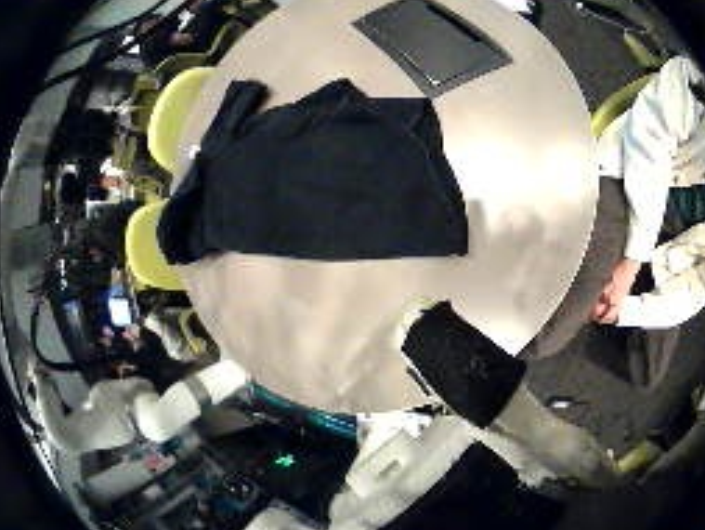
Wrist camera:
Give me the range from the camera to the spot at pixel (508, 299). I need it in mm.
around 191 mm
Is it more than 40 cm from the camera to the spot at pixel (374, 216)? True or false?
false
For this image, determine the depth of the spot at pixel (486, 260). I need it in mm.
around 200 mm
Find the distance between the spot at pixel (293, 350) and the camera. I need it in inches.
around 13.3 in
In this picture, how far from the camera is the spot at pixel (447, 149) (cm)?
around 20.3 cm
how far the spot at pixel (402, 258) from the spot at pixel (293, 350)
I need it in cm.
around 24.3 cm
